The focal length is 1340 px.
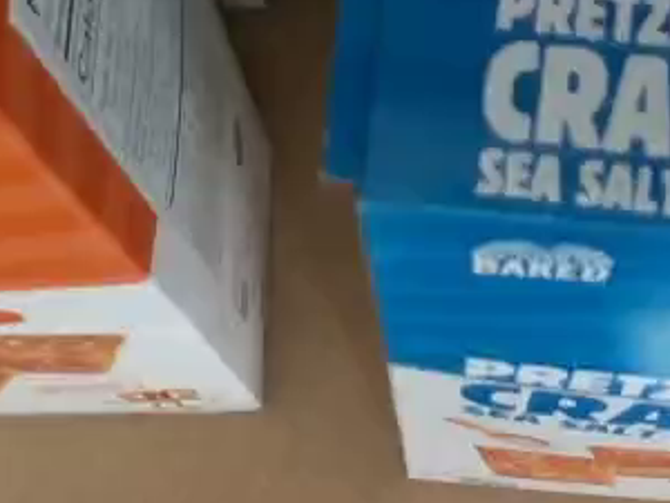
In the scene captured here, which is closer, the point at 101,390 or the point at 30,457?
the point at 101,390

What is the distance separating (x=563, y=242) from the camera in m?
0.14

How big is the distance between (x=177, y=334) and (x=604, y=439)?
0.08m

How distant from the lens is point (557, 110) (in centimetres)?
13.4

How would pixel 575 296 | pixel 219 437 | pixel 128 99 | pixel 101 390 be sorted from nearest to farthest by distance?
1. pixel 575 296
2. pixel 128 99
3. pixel 101 390
4. pixel 219 437

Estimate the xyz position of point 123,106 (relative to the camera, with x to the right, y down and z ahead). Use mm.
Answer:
(-30, -21, 201)

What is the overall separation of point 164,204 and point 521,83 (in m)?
0.10

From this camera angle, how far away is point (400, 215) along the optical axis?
137mm

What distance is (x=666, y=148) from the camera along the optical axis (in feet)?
0.44

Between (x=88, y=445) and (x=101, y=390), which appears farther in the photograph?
(x=88, y=445)

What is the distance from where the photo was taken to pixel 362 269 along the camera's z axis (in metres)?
0.35

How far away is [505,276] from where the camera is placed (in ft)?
0.51

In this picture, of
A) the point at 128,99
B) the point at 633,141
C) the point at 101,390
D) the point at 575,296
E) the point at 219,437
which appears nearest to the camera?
the point at 633,141

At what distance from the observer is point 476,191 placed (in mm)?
134

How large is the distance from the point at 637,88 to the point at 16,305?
130 mm

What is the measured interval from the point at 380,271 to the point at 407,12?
0.112 feet

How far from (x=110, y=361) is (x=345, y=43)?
0.15 meters

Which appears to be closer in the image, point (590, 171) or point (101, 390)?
point (590, 171)

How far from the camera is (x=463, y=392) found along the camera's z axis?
220 mm

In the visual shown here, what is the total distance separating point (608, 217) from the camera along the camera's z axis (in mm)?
134

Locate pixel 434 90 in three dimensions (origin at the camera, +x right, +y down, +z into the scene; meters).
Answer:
(0.010, -0.016, 0.136)

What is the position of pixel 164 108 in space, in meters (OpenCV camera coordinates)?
(-0.028, -0.023, 0.226)
